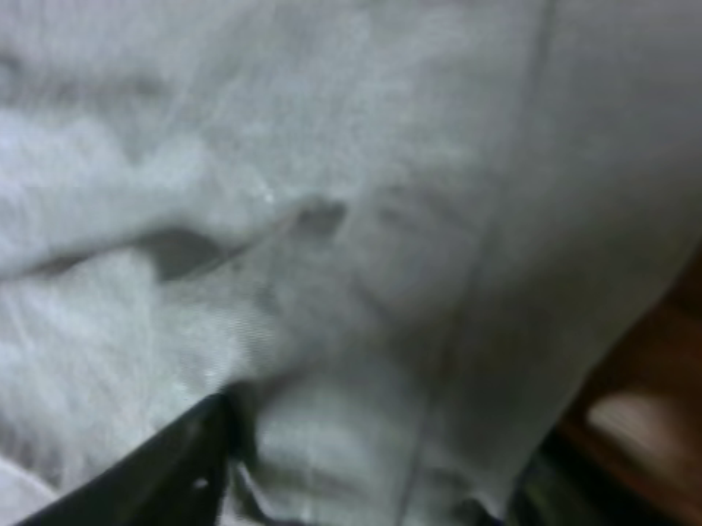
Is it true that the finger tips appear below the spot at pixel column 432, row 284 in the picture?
yes
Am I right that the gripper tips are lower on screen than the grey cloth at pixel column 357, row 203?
yes
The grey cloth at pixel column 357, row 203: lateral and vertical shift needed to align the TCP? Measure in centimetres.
left by 0.1 centimetres, up by 4.3 centimetres
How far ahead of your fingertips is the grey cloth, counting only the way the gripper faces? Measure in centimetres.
1.6 centimetres
